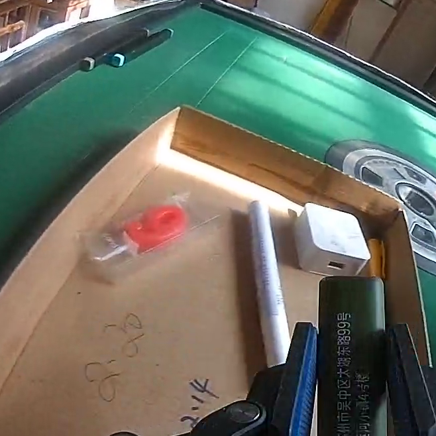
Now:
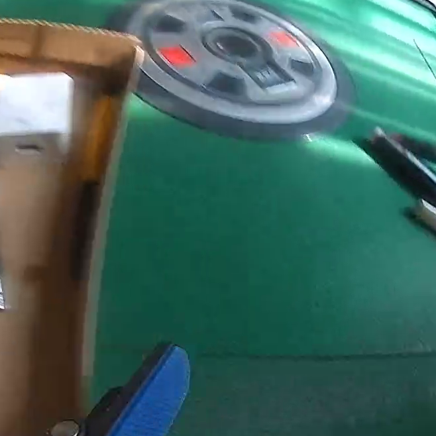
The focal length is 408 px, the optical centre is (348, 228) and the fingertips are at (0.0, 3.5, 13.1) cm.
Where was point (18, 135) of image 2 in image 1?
[336, 255]
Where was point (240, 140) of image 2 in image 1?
out of view
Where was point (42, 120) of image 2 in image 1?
[352, 248]
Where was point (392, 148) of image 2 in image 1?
out of view
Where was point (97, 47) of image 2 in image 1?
[371, 200]
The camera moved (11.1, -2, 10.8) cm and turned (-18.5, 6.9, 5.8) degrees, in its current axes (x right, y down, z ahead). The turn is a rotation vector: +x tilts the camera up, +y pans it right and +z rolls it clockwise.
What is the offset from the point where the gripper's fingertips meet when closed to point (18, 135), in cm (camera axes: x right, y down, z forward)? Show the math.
Match in image 1: (336, 255)
Lens distortion: too large to triangulate
Estimated depth ≈ 14.4 cm
Right of the camera ≈ -15.8 cm
Down from the camera ≈ -4.5 cm
From the fingertips = (right, down, depth) - fingertips = (-15.8, -4.5, 14.4) - (0.0, 3.5, 13.1) = (-15.8, -8.0, 1.3) cm
Between the fingers? no
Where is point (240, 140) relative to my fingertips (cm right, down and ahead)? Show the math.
Match in image 1: out of view, so can't triangulate
Estimated depth ≈ 25.5 cm
Right of the camera ≈ -7.0 cm
Down from the camera ≈ -5.8 cm
From the fingertips = (right, down, depth) - fingertips = (-7.0, -5.8, 25.5) - (0.0, 3.5, 13.1) = (-7.0, -9.3, 12.4) cm
Between the fingers? no
